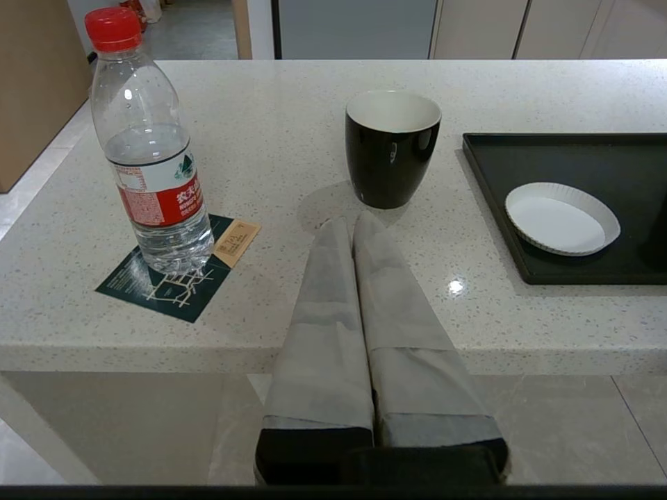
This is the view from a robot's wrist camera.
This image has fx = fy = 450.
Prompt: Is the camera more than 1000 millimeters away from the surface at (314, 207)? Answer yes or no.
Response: no

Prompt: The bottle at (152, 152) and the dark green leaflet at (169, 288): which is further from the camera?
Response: In terms of distance to the camera, between the bottle at (152, 152) and the dark green leaflet at (169, 288) the larger belongs to the dark green leaflet.

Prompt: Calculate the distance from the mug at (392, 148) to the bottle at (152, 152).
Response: Straight-line distance, the mug at (392, 148) to the bottle at (152, 152): 21.1 centimeters.

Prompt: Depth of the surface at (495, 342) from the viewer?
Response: Seen from the camera, the surface at (495, 342) lies at a depth of 36.2 centimeters.

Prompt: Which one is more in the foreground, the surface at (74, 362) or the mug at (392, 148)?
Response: Comparing the surface at (74, 362) with the mug at (392, 148), the nearer to the camera is the surface at (74, 362).

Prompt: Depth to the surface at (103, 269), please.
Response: Seen from the camera, the surface at (103, 269) lies at a depth of 40.8 centimeters.

